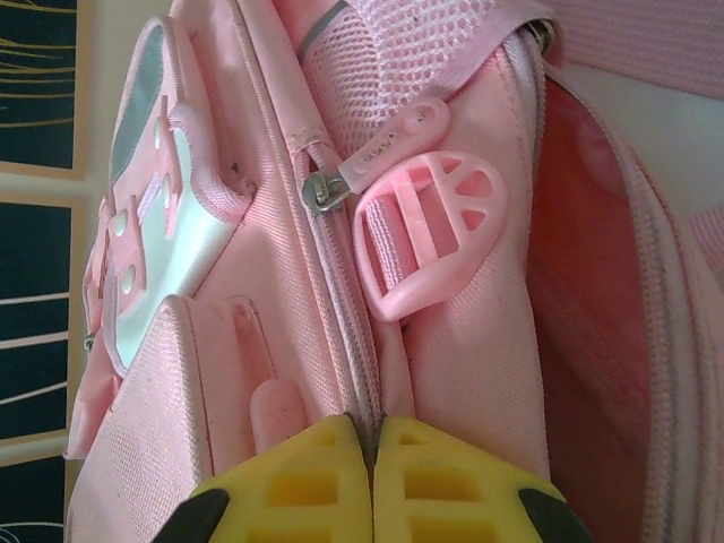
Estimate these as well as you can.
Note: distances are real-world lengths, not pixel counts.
Query: Report the point-to-point distance between pixel 45,188 and pixel 40,360.
Result: Estimated: 21.3 centimeters.
Query: Report the point-to-point distance between pixel 205,352 and pixel 456,390.
Result: Estimated: 6.5 centimeters.
Query: Report the point-to-point distance between pixel 200,156 and pixel 524,428.
Result: Estimated: 11.5 centimeters.
Query: Which lies at a shorter distance from the camera: pixel 45,188 or pixel 456,390?
Result: Pixel 456,390 is the nearer one.
Query: Nearer to camera: pixel 42,268, or pixel 524,428?
Result: Pixel 524,428 is nearer.
Query: From where the camera stands, is pixel 200,156 or pixel 40,360 closer?
Result: Pixel 200,156, by the look of it.
Query: What's the range from the camera to pixel 205,352?
Result: Somewhere near 11.6 centimeters.
